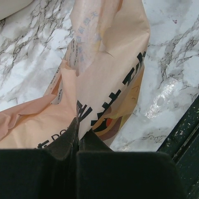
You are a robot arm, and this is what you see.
- Distance, the spot at pixel column 176, row 113 to the bag at column 108, row 62? Roughly is fine. Tell me briefly.
- approx 23 cm
- Distance, the spot at pixel column 68, row 18 to the spot at pixel column 186, row 112? Roughly is fine. Tell me briefly.
- approx 28 cm
- Distance, the spot at pixel column 103, row 132 to the spot at pixel column 13, row 104? Roughly is fine. Tell me briefly.
- approx 19 cm
- Distance, the spot at pixel column 87, row 30 to the spot at pixel column 117, row 26? Roughly is fine. Tell me briefly.
- approx 2 cm
- What depth does the camera see the spot at pixel column 117, row 26 at? Roughly is fine. Tell me briefly.
- Close to 10 cm.
- Depth estimate for the bag at column 108, row 62, please. Roughly is fine. Tell me briefly.
- I'd estimate 10 cm.
- Is the spot at pixel column 87, row 30 or is the spot at pixel column 13, row 104 the farther one from the camera? Tell me briefly.
- The spot at pixel column 13, row 104 is further.
- How far off is the spot at pixel column 176, row 113 from whoever took this picture? Roughly is fine. Tell me briefly.
- It's roughly 28 cm from the lens.
